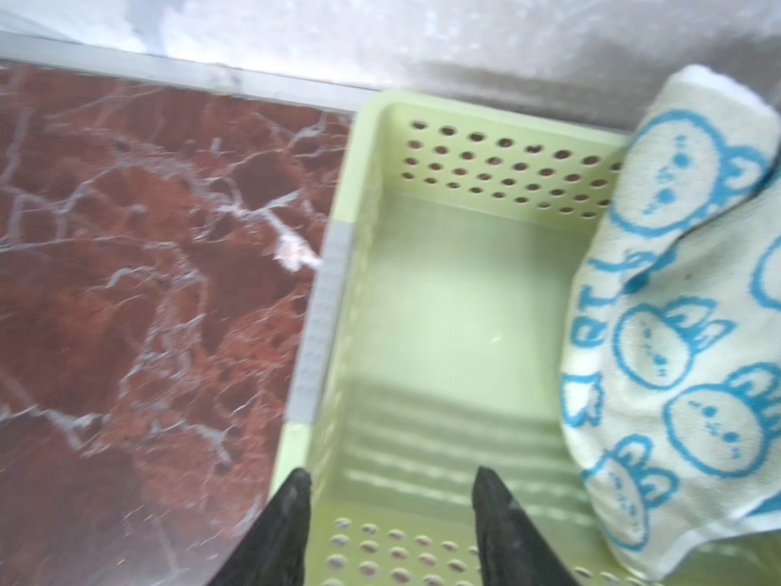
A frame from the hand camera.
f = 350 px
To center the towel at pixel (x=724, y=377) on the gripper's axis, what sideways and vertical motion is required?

18.6 cm to the right and 3.8 cm down

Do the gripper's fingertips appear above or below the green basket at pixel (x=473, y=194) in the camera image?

below

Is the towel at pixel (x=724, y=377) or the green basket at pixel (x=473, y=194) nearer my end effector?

the green basket

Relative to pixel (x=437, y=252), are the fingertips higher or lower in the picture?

lower

